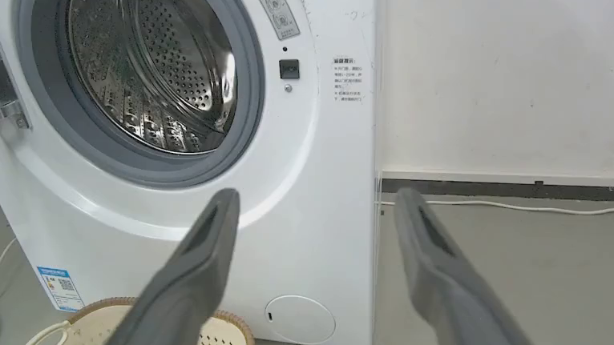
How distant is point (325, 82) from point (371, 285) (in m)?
0.299

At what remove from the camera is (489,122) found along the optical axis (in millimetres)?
950

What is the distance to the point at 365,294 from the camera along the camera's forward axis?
1.861 feet

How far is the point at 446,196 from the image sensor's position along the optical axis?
106.1 cm

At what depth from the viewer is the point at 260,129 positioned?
1.620ft

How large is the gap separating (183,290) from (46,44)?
23.40 inches

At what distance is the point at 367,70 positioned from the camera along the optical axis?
1.350ft

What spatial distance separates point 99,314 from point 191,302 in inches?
24.53

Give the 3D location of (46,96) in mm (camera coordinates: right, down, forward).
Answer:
(-358, -105, 538)

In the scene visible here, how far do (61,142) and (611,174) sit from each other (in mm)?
1169

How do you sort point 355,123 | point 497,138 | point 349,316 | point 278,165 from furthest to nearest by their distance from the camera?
point 497,138 > point 349,316 > point 278,165 > point 355,123

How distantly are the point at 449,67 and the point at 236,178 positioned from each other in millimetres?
620

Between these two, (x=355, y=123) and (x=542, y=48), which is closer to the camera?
(x=355, y=123)

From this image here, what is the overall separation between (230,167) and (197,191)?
0.068 m

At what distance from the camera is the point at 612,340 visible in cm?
64.4

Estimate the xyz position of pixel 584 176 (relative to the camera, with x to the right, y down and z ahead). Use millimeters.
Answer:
(688, 9, 961)

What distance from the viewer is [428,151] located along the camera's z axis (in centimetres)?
101.7

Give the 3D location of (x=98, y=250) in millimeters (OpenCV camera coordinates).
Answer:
(-342, 127, 639)

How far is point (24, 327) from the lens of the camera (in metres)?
0.762

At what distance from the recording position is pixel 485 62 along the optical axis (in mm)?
887

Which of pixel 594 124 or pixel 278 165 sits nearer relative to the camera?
pixel 278 165

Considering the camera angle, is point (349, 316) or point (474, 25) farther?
point (474, 25)

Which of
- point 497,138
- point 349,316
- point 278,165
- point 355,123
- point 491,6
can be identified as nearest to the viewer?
point 355,123
